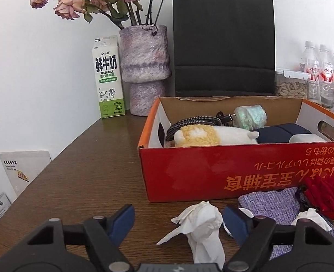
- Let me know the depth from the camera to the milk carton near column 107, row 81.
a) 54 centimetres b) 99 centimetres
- a
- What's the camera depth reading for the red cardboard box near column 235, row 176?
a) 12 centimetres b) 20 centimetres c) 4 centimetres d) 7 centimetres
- b
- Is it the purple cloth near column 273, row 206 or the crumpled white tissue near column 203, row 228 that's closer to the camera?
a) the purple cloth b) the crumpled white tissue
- b
